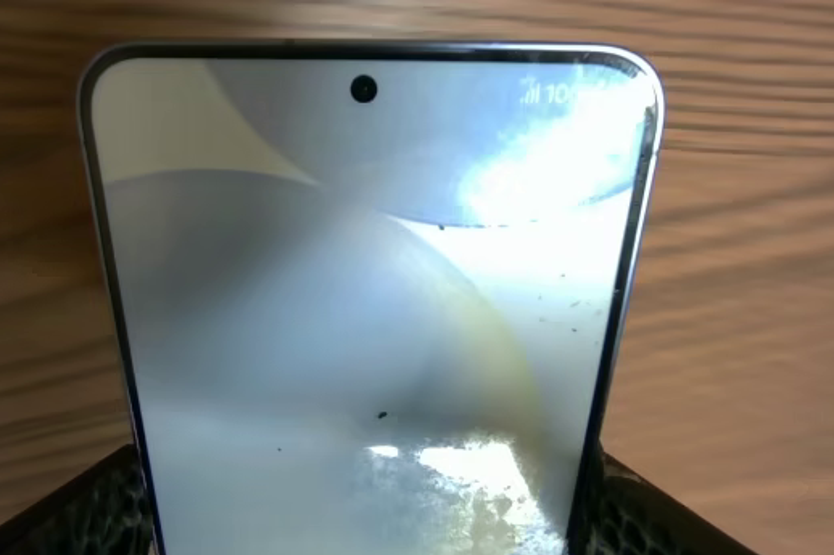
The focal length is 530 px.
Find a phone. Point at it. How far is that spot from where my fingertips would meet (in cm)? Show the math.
Where the fingertips would meet: at (368, 475), depth ≈ 9.5 cm
Phone: at (369, 200), depth ≈ 6.6 cm
Ahead = object depth − fingertip depth = 6.6 − 9.5 = -2.9 cm
Right of the fingertips ≈ 0.0 cm
Down from the fingertips ≈ -4.5 cm
Total distance = √(ahead² + right² + down²) = √((-2.9)² + 0.0² + (-4.5)²) = 5.4 cm
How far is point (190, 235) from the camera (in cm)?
6.9
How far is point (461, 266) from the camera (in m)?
0.07
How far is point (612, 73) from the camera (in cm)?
6.0
